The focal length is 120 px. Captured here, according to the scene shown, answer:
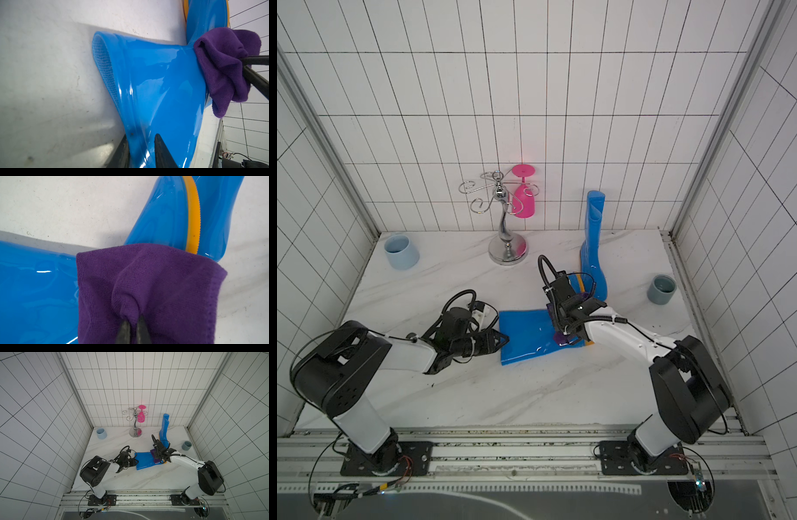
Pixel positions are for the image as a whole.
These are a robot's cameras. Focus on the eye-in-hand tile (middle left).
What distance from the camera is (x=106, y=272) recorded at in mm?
115

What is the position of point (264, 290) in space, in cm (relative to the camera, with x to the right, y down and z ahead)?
(24.4, 5.2, 22.8)

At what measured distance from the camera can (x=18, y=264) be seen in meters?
0.14

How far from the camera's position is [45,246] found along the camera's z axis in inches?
6.57

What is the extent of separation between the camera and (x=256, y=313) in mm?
218

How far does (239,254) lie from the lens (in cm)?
22.7

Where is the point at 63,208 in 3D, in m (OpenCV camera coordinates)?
(-0.108, -0.073, 0.178)

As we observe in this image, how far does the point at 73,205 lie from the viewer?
0.18 metres

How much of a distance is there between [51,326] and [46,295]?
0.04m

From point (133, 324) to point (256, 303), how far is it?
0.26 meters

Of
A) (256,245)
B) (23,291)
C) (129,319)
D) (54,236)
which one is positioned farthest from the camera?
(256,245)

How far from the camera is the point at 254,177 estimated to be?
10.13 inches

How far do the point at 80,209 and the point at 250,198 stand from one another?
341 mm

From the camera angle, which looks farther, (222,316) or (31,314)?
(222,316)

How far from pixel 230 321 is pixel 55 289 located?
0.899 feet

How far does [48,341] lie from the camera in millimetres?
146

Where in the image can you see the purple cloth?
(151,286)

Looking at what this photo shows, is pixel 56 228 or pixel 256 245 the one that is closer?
pixel 56 228
